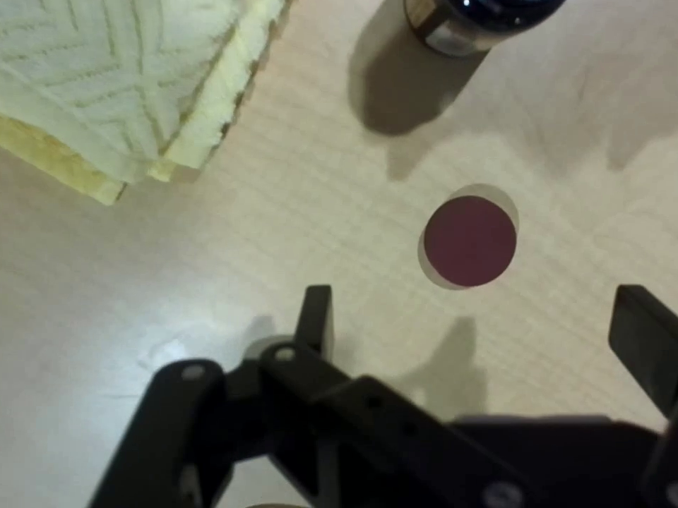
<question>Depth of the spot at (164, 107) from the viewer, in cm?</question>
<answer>18.2 cm.</answer>
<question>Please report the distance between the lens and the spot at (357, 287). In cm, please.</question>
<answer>24.0 cm.</answer>
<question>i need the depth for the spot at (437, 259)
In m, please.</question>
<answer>0.236 m.</answer>
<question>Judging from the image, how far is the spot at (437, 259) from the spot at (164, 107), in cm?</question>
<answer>12.9 cm.</answer>
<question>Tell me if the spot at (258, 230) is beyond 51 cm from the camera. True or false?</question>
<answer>False.</answer>
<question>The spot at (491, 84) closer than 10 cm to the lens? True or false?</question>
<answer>False.</answer>
